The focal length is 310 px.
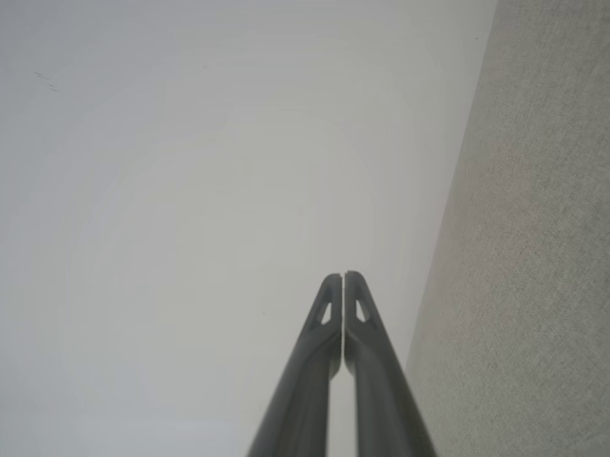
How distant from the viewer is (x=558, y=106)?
0.187 m

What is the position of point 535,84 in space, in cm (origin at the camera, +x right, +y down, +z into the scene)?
(17.2, -10.8, 21.6)

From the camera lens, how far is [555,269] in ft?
0.605

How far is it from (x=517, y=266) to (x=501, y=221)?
4.5 cm

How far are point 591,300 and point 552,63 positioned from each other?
16.0 cm

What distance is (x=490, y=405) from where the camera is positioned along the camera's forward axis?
0.260 meters

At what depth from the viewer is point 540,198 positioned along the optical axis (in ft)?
0.665

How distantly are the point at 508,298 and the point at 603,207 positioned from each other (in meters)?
0.112

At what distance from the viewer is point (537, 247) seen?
8.01 inches

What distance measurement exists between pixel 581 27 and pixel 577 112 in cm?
5.2

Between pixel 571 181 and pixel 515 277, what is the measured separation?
0.289 feet

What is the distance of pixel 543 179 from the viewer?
0.199 metres

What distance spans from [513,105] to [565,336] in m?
0.186

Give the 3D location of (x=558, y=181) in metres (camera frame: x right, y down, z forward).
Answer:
(0.162, -0.030, 0.184)

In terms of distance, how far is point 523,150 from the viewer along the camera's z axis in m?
0.226

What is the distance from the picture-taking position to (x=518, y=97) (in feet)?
0.785

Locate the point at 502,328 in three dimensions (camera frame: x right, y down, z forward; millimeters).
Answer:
(165, 84, 247)

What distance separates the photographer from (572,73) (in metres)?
0.175
